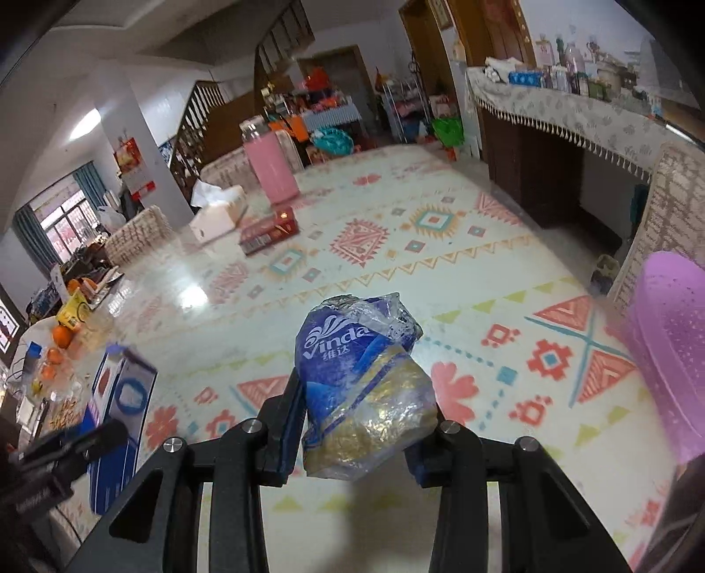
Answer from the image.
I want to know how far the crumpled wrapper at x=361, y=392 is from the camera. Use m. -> 0.080
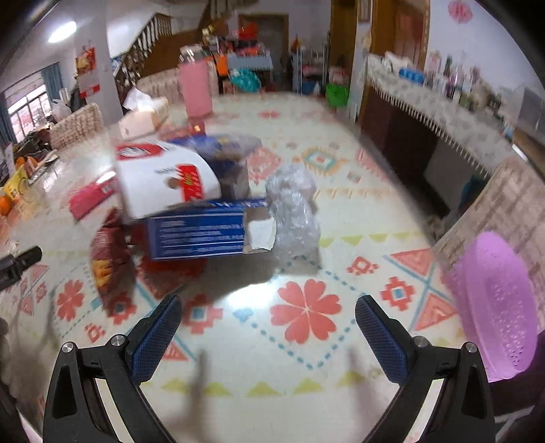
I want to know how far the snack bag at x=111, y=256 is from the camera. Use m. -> 0.135
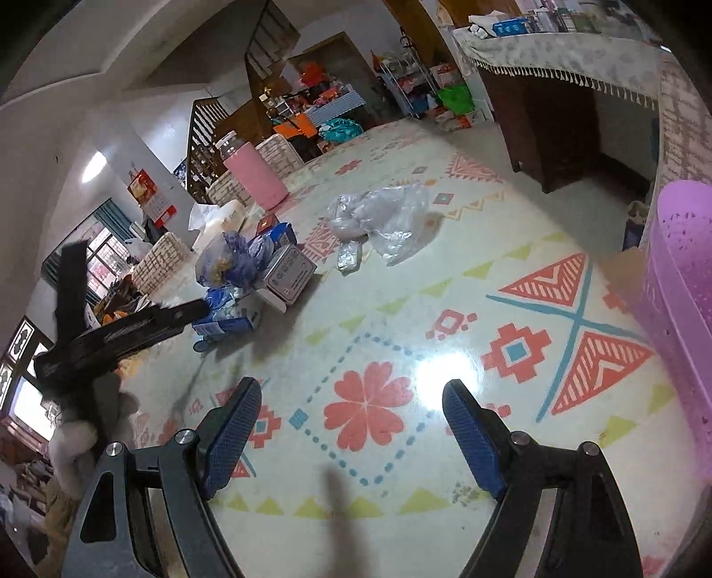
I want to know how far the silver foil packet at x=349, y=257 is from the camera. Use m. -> 0.241
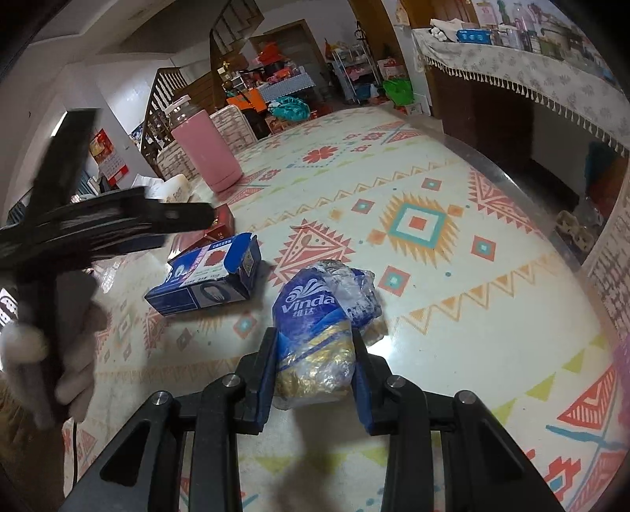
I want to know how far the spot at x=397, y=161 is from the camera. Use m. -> 0.243
